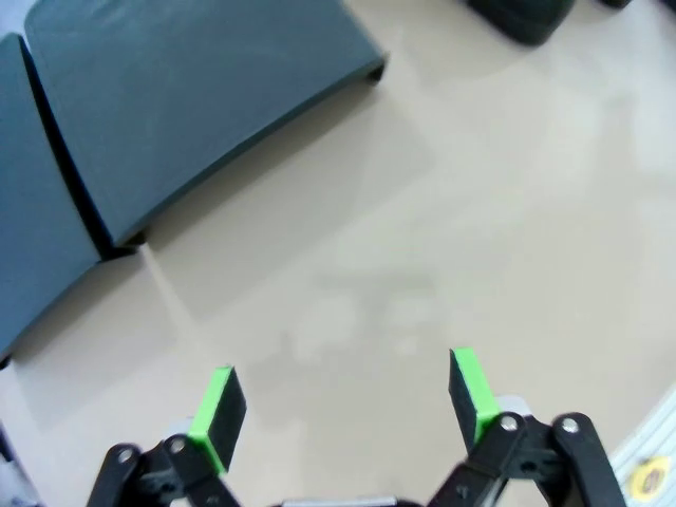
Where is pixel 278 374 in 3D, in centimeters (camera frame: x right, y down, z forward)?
(-4.4, 8.3, 26.6)

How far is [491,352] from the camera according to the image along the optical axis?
0.254 meters

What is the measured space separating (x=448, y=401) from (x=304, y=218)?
16.8 centimetres

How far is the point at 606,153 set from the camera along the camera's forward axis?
259 millimetres

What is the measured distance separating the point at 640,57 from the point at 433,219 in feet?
0.980

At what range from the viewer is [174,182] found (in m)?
0.223

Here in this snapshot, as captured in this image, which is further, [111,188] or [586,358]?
[586,358]

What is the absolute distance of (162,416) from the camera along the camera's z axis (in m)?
0.270

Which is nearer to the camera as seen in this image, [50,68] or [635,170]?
[50,68]

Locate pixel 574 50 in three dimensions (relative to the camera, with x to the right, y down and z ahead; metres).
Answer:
(0.218, -0.194, 0.271)

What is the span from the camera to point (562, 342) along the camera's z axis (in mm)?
248

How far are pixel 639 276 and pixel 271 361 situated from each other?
0.300 meters

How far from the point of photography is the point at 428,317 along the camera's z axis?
261 mm

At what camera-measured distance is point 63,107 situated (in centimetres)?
21.4

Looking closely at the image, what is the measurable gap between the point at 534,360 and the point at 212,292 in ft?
0.802

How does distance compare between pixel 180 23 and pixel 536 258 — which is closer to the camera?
pixel 180 23

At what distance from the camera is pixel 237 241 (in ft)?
0.923

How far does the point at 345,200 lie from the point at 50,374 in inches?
12.69

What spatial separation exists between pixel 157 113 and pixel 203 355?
177 mm

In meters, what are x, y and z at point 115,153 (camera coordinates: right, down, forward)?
(-0.148, -0.070, 0.220)

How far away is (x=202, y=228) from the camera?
286 millimetres
